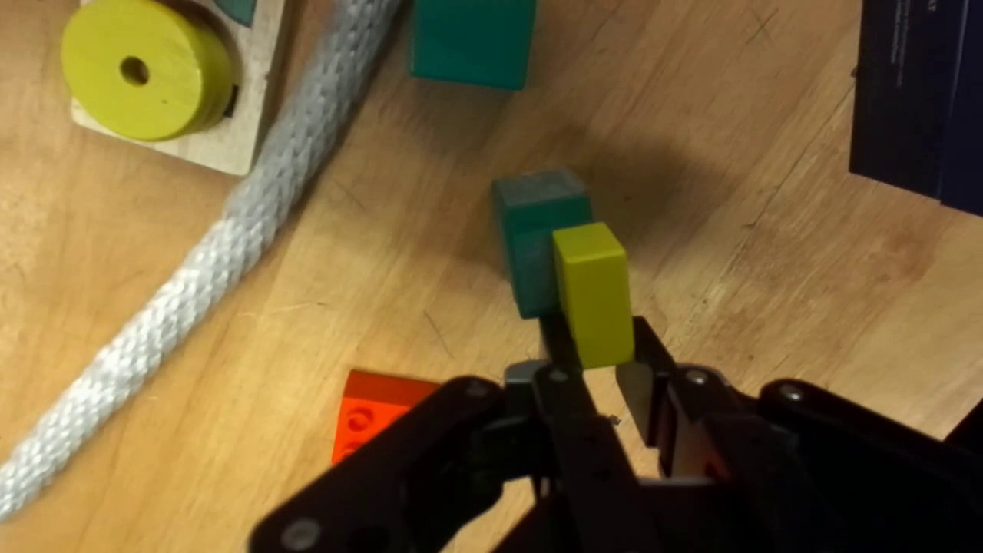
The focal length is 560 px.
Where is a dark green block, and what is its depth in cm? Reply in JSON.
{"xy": [472, 33], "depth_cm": 15.9}
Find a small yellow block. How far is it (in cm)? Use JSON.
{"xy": [592, 259], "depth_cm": 14.7}
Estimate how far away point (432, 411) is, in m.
0.11
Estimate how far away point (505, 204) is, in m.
0.17
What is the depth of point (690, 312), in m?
0.23
